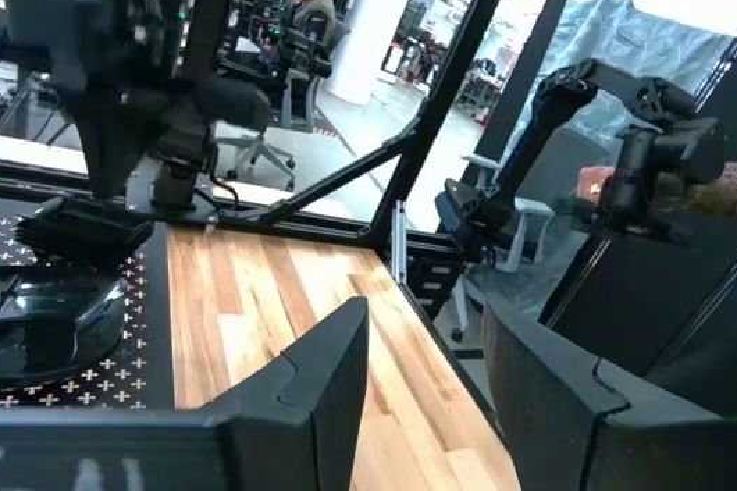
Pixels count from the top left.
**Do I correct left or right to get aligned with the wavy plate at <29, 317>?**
left

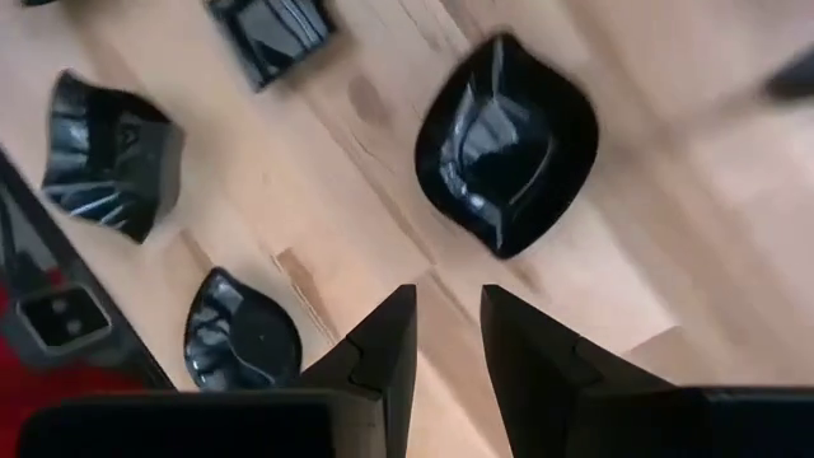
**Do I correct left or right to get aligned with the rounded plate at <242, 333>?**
left

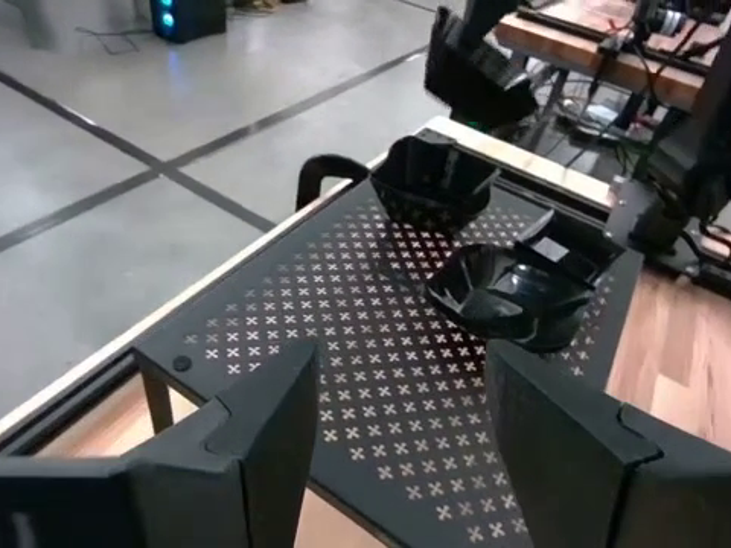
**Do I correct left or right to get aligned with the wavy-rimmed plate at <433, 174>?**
right

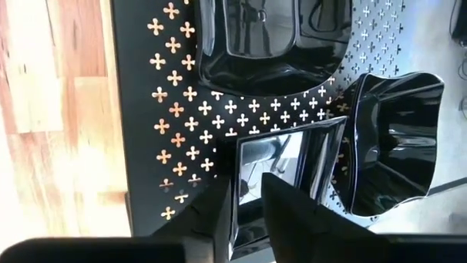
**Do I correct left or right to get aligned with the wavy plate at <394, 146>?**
right

